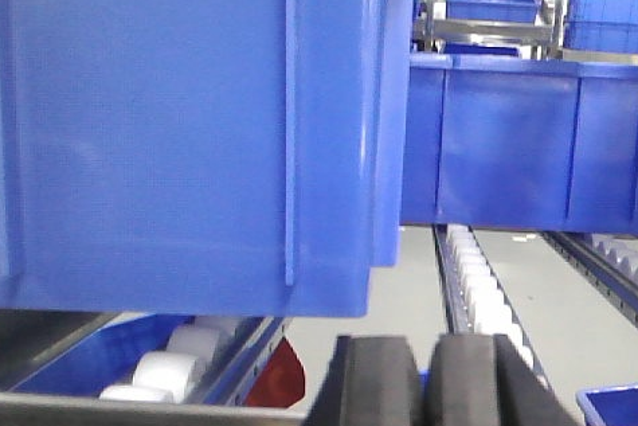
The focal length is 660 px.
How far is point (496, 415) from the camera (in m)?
0.087
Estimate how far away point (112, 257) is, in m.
0.281
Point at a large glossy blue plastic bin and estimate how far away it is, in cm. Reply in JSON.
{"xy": [543, 145], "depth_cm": 66.2}
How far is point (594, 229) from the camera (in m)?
0.672
